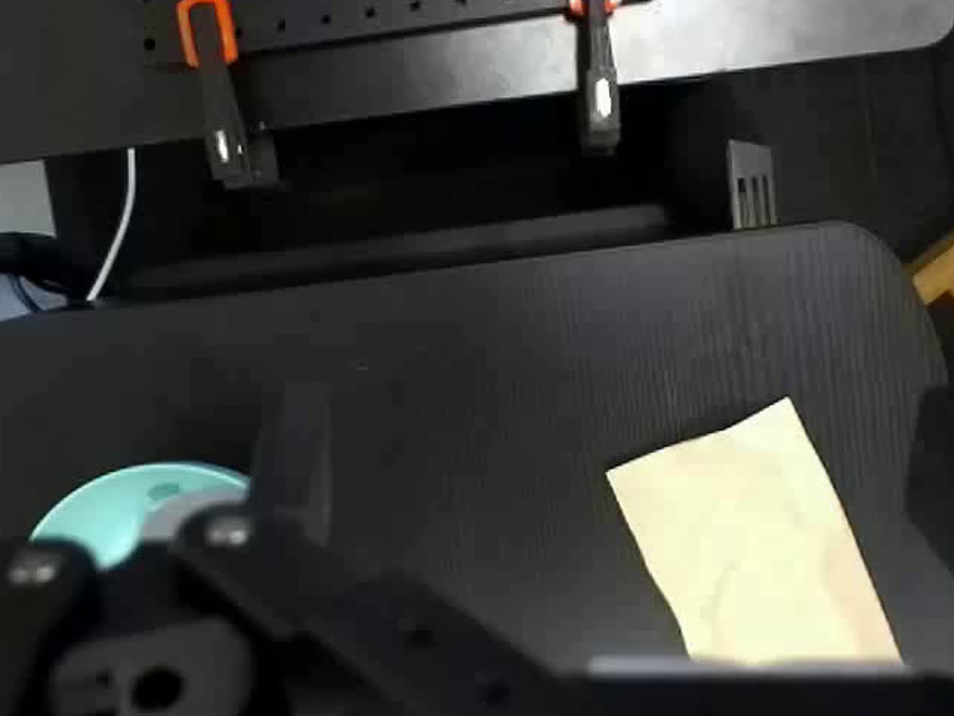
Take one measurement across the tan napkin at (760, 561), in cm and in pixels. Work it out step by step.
True size ≈ 10.5 cm
Edge pixels: (667, 600), (849, 526)
Size in the image = √((849 - 667)² + (600 - 526)²) = 196 px
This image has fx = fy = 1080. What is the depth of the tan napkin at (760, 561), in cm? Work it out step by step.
Distance = focal length · true size / size in the image = 1080 · 10.5 / 196 = 57.9 cm
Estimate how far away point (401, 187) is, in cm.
148.5
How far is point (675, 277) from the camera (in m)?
0.580
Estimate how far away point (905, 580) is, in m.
0.585
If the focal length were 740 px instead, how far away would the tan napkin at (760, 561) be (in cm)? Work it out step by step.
Distance = focal length · true size / size in the image = 740 · 10.5 / 196 = 39.6 cm
